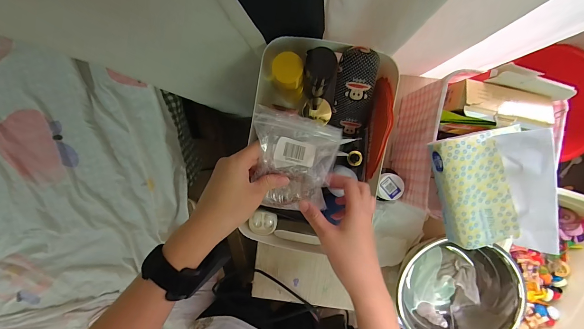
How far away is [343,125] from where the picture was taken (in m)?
0.467

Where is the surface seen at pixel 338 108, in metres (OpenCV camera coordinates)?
(0.076, -0.092, 0.450)

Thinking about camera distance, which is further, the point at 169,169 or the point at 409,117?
the point at 169,169

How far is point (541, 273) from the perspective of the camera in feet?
3.092

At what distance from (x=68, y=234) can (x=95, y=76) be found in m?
0.395

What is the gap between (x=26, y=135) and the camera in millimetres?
660

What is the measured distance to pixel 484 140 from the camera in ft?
1.033

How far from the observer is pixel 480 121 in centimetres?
35.7

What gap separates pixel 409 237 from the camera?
0.492 m

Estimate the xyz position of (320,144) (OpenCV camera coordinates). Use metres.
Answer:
(0.036, -0.025, 0.351)

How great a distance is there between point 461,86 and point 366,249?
0.827 feet

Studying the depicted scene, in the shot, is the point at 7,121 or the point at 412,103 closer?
the point at 412,103

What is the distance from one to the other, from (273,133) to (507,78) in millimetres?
296

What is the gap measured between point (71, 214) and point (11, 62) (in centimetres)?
40.4

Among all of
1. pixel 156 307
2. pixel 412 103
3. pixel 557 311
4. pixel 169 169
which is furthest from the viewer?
pixel 557 311

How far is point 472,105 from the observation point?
0.346 meters

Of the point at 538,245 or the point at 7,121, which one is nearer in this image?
the point at 538,245

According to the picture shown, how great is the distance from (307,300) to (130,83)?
623mm

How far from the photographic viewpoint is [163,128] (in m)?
0.625

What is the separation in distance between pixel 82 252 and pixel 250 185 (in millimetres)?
617

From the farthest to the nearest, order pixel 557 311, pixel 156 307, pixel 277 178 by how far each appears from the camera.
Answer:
1. pixel 557 311
2. pixel 277 178
3. pixel 156 307

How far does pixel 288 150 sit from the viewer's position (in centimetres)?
33.8

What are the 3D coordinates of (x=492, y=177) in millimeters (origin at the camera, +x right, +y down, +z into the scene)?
(227, 15, 310)
